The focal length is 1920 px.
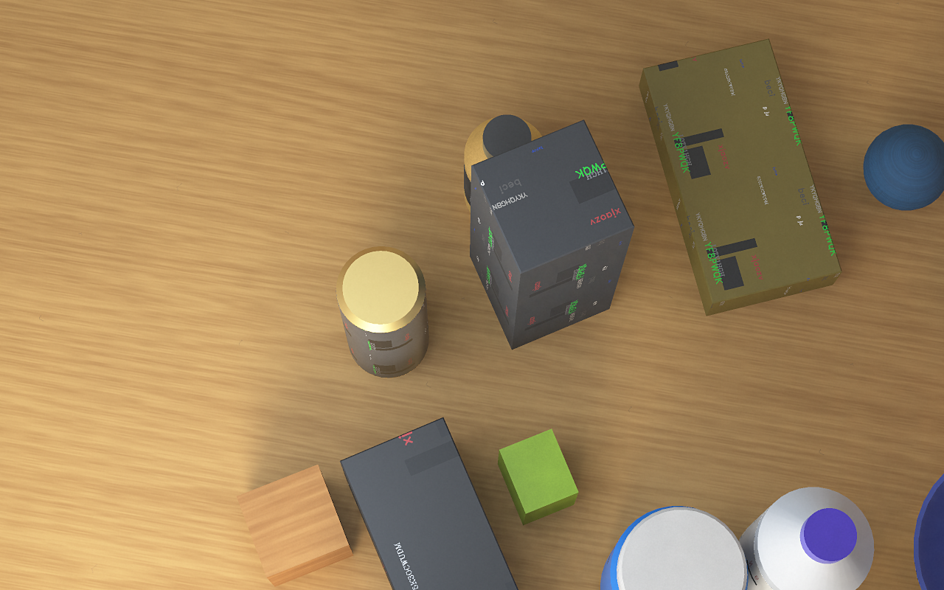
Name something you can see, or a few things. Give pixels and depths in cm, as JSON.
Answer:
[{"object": "box", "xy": [738, 177], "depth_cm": 125.5}, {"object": "block", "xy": [537, 476], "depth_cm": 118.6}]

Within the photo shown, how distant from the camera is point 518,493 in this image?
1183 millimetres

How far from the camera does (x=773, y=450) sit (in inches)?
48.96

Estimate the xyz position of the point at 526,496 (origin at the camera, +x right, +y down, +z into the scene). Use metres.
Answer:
(0.033, 0.124, 1.182)

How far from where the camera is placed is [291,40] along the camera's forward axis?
1.31m

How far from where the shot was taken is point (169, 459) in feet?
4.07

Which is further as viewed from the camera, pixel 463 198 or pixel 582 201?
pixel 463 198

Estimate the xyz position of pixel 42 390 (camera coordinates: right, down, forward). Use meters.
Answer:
(-0.280, 0.062, 1.251)

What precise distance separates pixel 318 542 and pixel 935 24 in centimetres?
55.3

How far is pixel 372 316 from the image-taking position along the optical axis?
3.696 feet

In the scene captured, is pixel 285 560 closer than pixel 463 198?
Yes

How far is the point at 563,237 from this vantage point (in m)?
1.08

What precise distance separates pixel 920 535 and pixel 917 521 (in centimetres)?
1.4

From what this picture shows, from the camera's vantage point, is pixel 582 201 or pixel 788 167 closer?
pixel 582 201

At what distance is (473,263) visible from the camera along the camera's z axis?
4.181 ft

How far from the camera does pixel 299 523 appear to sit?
1176mm

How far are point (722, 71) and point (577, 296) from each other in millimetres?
198

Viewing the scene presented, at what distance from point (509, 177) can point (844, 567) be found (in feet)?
0.97
